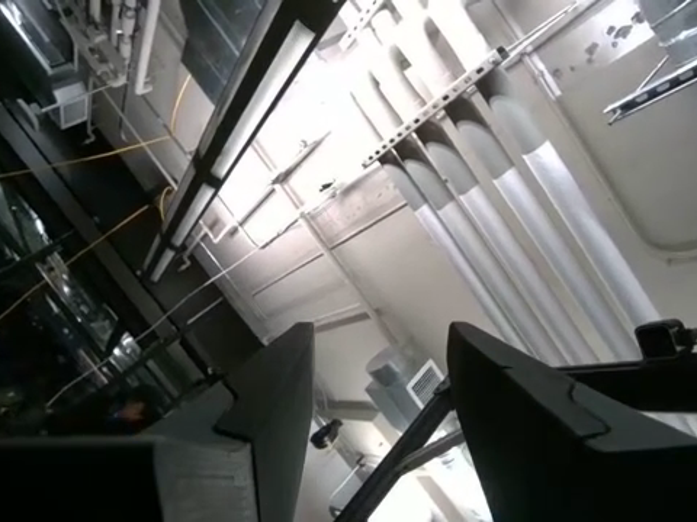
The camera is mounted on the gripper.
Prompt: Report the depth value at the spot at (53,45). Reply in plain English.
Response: I'd say 9.1 feet.

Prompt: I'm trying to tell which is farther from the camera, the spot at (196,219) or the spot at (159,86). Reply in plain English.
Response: The spot at (159,86).

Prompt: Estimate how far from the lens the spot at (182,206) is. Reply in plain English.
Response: That's 7.1 feet.

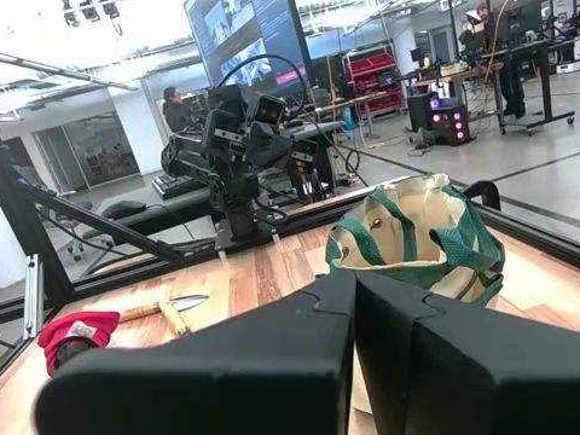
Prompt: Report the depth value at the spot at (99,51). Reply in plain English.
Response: I'd say 15.0 feet.

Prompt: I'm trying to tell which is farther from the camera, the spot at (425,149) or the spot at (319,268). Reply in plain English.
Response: The spot at (425,149).

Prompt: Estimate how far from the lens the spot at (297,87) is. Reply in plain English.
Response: That's 3.4 feet.

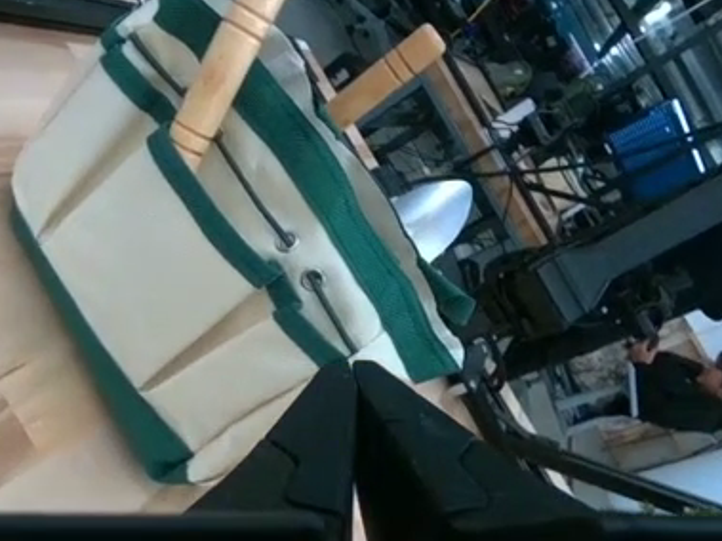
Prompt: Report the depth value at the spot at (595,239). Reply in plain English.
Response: I'd say 2.1 feet.

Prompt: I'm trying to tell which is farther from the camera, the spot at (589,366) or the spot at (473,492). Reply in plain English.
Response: The spot at (589,366).

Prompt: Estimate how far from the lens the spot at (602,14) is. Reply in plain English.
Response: That's 12.6 feet.

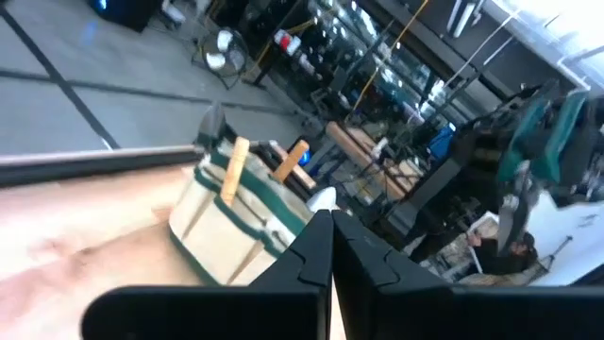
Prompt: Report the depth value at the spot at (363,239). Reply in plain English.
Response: I'd say 0.3 feet.

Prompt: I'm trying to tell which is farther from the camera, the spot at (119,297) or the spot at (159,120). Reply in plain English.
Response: The spot at (159,120).

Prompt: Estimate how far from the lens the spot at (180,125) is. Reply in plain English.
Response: That's 8.7 feet.

